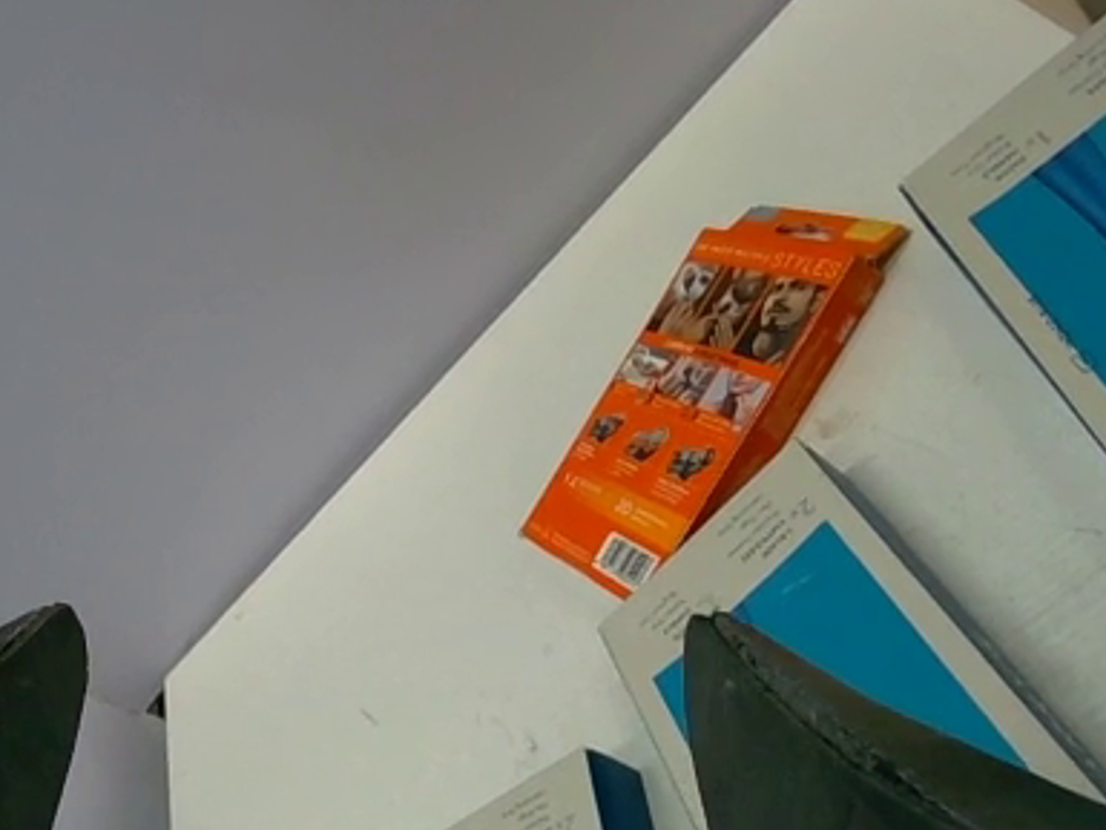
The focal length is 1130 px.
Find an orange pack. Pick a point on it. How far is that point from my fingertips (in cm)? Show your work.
Where the fingertips would meet: at (387, 628), depth ~ 14.9 cm
Orange pack: at (771, 291), depth ~ 48.9 cm
Forward = object depth - fingertip depth = 48.9 - 14.9 = 34.0 cm
Right of the fingertips ~ 15.5 cm
Down from the fingertips ~ -10.7 cm
Straight-line distance = sqrt(forward**2 + right**2 + down**2) = sqrt(34.0**2 + 15.5**2 + (-10.7)**2) = 38.9 cm
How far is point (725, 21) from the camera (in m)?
0.618
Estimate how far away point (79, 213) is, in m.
0.610
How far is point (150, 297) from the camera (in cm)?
64.9
